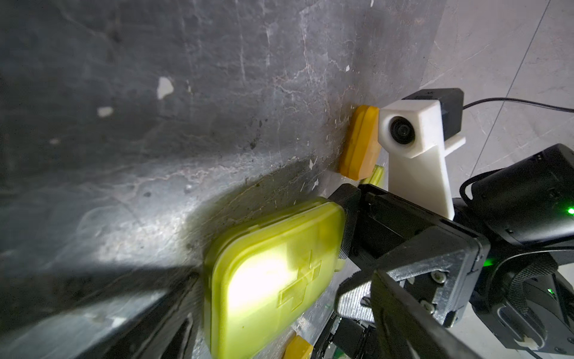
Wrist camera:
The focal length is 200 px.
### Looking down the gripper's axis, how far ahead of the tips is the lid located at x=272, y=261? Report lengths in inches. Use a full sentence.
The along-axis distance from the fingertips to the lid located at x=272, y=261 works out to 0.3in.

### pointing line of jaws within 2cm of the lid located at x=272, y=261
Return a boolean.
true

